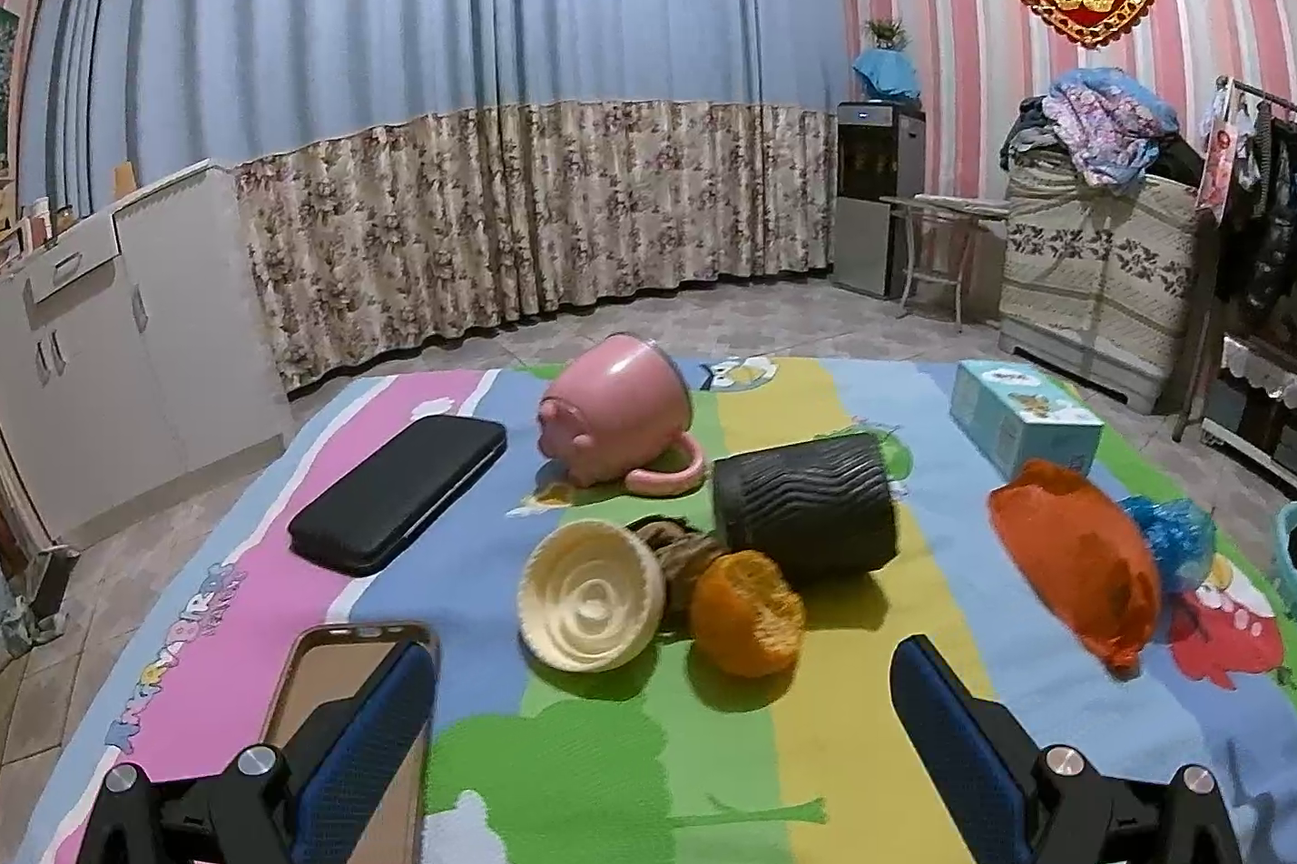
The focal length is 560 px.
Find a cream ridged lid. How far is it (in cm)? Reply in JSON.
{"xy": [592, 607], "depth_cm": 22.3}
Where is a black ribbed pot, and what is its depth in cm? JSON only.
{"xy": [805, 501], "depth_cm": 21.9}
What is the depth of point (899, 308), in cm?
241.1
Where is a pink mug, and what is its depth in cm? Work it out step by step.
Position in the image: (619, 410)
Endpoints: (538, 441), (691, 403)
Size in pixels = √((691 - 538)² + (441 - 403)²) = 158 px
True size ≈ 9.2 cm
Depth = focal length · true size / size in pixels = 560 · 9.2 / 158 = 32.6 cm
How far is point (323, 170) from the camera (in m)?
1.530
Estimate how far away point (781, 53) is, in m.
2.145
